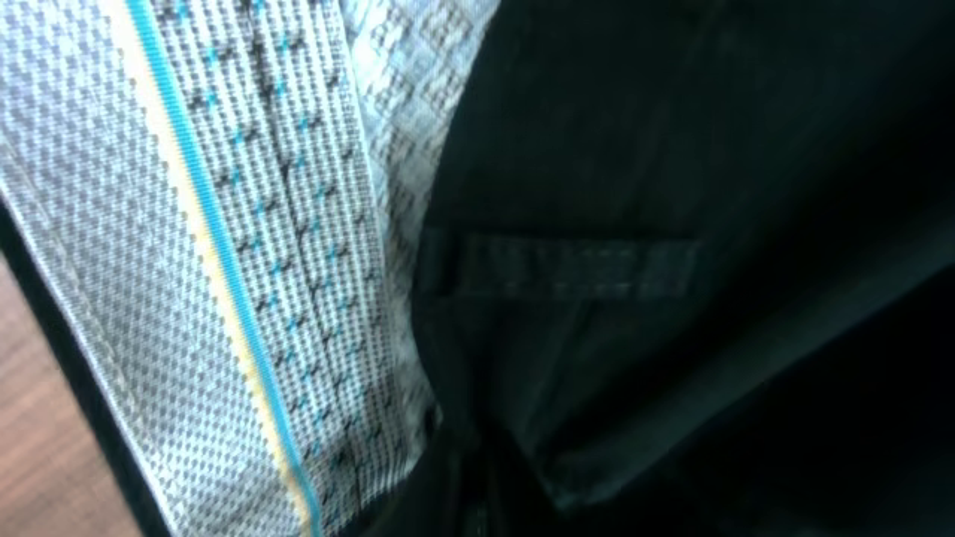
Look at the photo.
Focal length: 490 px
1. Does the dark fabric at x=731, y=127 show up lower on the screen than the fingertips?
No
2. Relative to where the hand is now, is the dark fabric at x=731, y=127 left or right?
Right
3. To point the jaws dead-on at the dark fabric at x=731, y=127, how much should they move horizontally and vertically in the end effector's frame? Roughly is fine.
Right 6 cm, then up 5 cm
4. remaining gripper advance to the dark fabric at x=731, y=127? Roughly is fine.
5 cm
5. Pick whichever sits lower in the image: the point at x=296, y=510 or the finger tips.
The point at x=296, y=510
